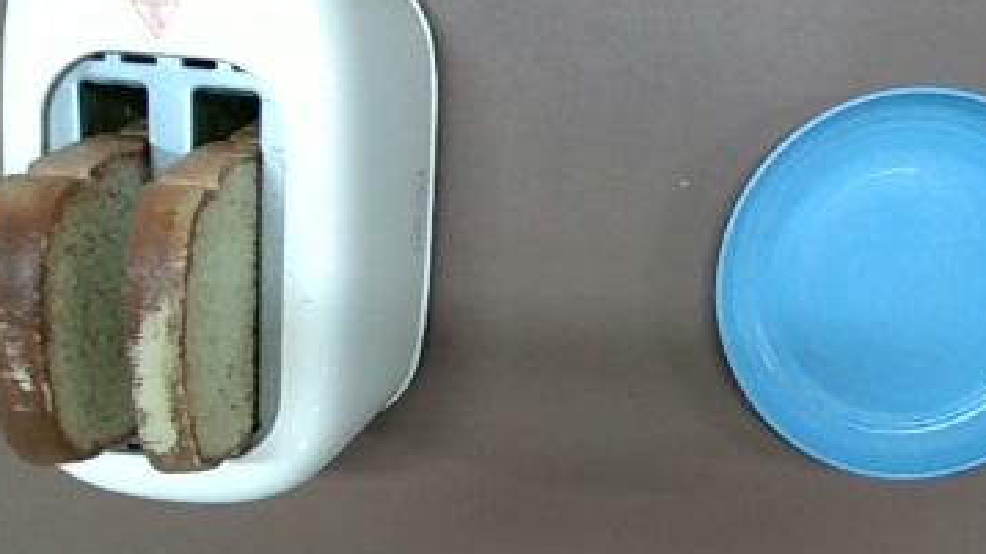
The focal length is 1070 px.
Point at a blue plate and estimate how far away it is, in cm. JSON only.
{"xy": [913, 293], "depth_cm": 55.4}
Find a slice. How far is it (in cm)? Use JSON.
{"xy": [56, 219], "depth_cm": 33.5}
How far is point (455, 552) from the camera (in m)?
0.591
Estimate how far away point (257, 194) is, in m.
0.393
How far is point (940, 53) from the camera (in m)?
0.534
